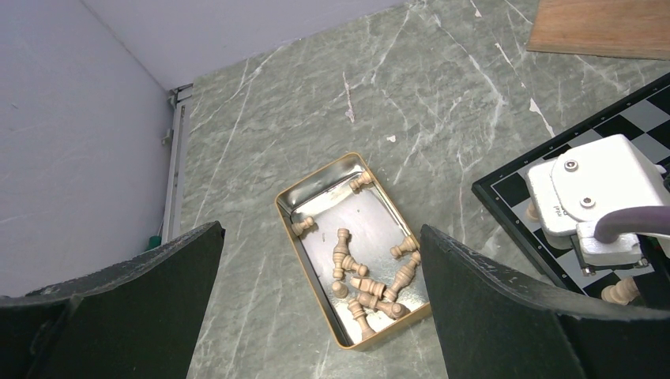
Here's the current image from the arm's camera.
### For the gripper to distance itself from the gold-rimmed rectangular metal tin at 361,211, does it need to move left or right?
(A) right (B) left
(B) left

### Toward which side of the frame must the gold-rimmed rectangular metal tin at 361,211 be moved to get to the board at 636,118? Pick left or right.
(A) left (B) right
(B) right

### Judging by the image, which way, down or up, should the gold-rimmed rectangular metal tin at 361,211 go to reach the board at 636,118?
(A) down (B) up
(B) up

